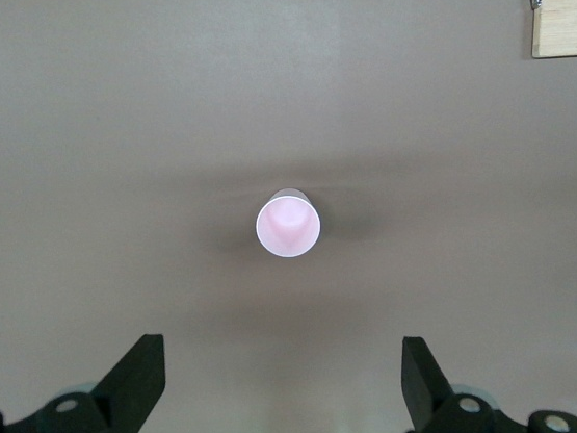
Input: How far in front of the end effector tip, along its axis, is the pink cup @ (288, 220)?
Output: about 0.339 m
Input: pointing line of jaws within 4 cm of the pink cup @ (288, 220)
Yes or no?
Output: yes
